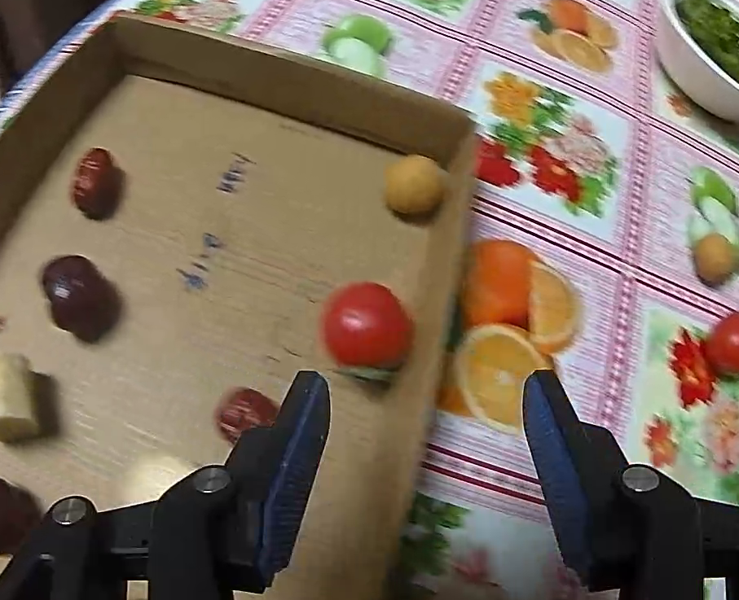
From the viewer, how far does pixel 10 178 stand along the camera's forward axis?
7.41 inches

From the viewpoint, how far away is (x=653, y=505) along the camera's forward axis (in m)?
0.067

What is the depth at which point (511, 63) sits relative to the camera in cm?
28.2

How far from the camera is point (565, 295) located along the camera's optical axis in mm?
224

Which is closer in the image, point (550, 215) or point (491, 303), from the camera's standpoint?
point (491, 303)

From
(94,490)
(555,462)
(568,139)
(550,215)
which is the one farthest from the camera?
(568,139)

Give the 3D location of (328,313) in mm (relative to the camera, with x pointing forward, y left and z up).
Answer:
(180, 15, -5)

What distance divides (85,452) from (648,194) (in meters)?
0.309

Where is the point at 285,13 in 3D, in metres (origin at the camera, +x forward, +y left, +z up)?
(0.277, 0.057, 0.178)

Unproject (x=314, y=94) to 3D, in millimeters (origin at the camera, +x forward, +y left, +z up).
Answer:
(225, 28, 97)

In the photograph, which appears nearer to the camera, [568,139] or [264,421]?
[264,421]

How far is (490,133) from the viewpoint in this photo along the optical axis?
0.258m

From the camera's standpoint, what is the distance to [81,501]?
75 mm

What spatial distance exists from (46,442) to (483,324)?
0.624 ft

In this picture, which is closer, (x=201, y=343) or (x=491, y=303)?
(x=201, y=343)

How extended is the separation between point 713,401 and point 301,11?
0.330 metres

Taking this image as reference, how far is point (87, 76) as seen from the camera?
0.704ft

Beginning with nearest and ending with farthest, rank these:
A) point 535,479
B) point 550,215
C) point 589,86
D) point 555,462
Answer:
point 555,462 < point 535,479 < point 550,215 < point 589,86

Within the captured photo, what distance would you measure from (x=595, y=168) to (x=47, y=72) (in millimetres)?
337

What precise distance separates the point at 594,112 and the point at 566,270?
0.120m

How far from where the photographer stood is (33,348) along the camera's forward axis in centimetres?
17.6

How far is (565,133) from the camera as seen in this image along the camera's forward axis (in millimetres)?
264

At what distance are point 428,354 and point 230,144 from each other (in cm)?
14.1
